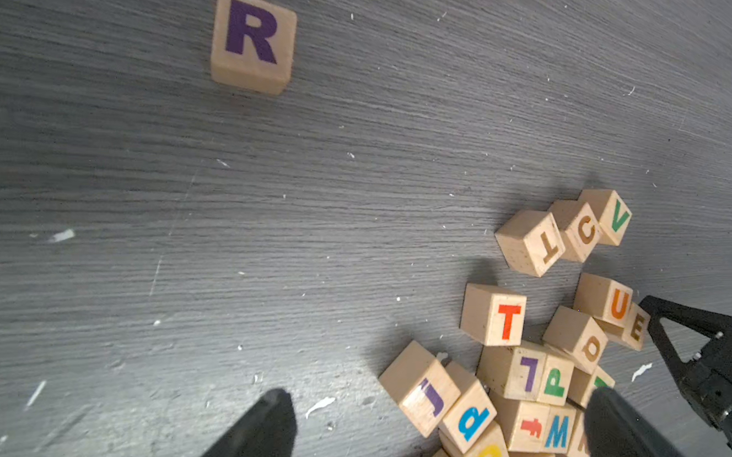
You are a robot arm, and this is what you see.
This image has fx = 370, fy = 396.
[INFO] depth to pixel column 550, row 152: 26.0 cm
[INFO] viewer distance to pixel column 437, row 8: 21.7 cm
[INFO] larger camera distance pixel column 35, row 227 or pixel column 618, row 47: pixel column 618, row 47
[INFO] distance camera to pixel column 81, row 222: 17.1 cm
[INFO] direct distance pixel column 437, row 8–pixel column 618, row 47: 18.7 cm
[INFO] which farther pixel column 242, row 332 vs pixel column 598, row 28: pixel column 598, row 28
